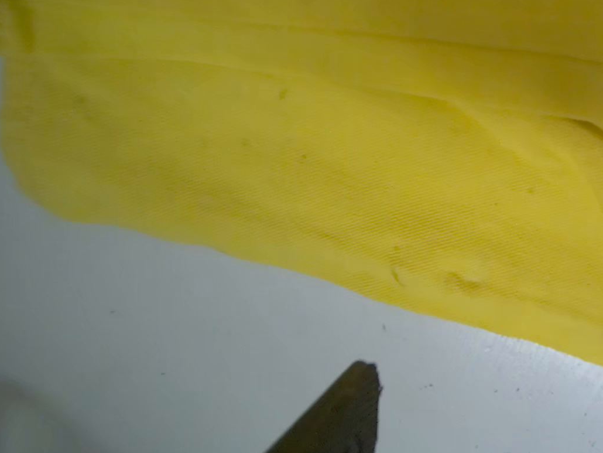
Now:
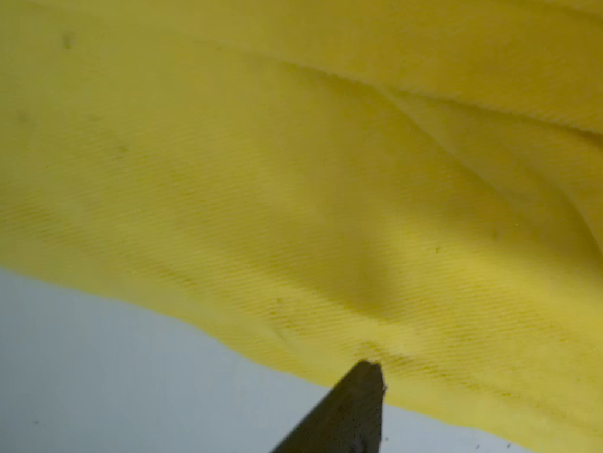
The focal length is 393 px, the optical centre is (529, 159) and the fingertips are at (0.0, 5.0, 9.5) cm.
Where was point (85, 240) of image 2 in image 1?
[273, 218]
